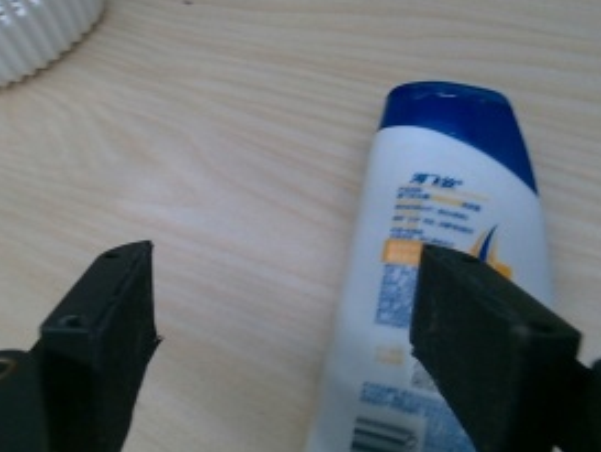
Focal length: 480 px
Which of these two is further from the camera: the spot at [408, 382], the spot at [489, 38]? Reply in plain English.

That's the spot at [489, 38].

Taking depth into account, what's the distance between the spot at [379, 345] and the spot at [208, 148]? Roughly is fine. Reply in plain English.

Somewhere around 11 centimeters.

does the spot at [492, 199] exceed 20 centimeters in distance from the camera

nope

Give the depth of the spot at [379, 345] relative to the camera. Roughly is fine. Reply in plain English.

Somewhere near 13 centimeters.

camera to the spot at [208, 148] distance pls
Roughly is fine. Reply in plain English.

Maybe 20 centimeters.

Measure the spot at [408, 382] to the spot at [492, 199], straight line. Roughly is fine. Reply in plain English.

Close to 6 centimeters.

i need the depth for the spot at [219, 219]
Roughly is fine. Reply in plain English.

About 18 centimeters.

